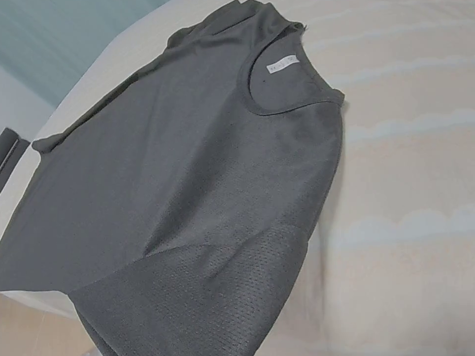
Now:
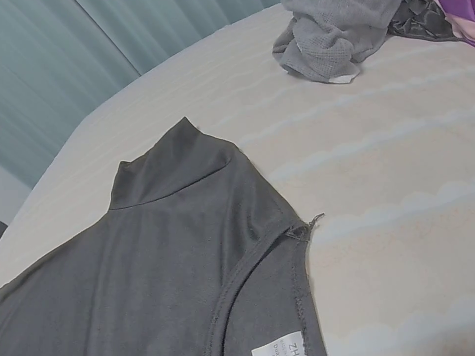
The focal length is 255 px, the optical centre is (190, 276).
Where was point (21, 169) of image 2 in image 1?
[47, 89]
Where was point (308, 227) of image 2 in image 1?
[299, 42]
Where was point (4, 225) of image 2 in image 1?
[27, 143]
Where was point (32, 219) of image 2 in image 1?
[72, 107]
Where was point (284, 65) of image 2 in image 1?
out of view
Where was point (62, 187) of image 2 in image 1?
[103, 78]
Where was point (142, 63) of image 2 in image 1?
out of view
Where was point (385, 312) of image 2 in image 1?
[342, 68]
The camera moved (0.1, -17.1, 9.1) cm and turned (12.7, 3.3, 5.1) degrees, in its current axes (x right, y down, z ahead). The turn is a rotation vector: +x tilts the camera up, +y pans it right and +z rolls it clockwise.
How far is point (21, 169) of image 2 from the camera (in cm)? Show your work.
Match in image 1: (47, 89)
Lens distortion: too large to triangulate
Depth ~ 205.3 cm
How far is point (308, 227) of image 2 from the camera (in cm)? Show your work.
Match in image 1: (299, 42)
Lens distortion: too large to triangulate
Depth ~ 16.1 cm
